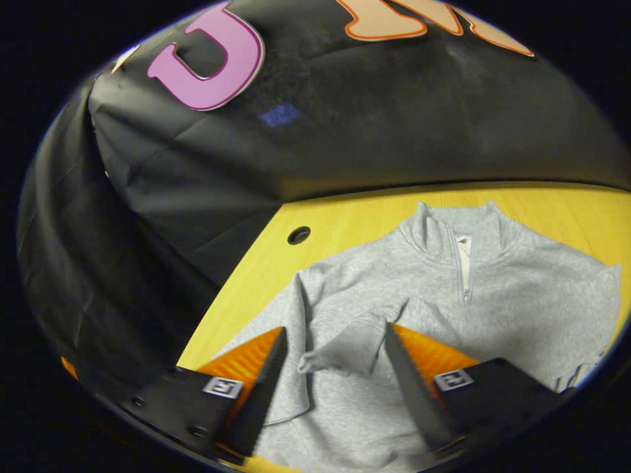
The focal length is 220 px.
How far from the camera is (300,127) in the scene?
34.1 cm

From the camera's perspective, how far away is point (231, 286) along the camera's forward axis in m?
0.45

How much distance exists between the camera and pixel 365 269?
0.29 meters

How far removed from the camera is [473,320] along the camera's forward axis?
0.16 m

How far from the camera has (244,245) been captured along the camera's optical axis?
0.65m

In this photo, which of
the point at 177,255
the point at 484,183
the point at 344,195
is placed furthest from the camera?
the point at 177,255

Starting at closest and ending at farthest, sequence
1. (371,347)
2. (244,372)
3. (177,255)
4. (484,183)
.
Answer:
(244,372) < (371,347) < (484,183) < (177,255)

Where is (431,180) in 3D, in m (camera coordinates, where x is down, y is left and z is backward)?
(-0.125, -0.224, -0.353)

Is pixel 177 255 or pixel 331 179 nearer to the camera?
pixel 331 179

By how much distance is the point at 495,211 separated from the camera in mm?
232

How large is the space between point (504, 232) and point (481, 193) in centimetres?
13.3

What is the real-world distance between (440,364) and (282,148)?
436mm

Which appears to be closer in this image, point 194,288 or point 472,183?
point 472,183

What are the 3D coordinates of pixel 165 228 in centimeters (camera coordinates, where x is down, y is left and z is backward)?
(-3.6, 51.8, -58.9)

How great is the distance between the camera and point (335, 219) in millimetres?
444

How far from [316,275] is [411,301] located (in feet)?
0.47

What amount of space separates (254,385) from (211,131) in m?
0.48

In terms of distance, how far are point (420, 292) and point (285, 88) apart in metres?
0.41

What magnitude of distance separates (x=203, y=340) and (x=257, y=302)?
0.19 m

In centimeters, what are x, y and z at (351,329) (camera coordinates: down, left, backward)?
(11.3, -3.8, -20.3)

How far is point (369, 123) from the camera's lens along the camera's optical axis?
0.30 metres

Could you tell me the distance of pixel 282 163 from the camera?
1.366 ft

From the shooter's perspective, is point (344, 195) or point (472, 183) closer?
point (472, 183)
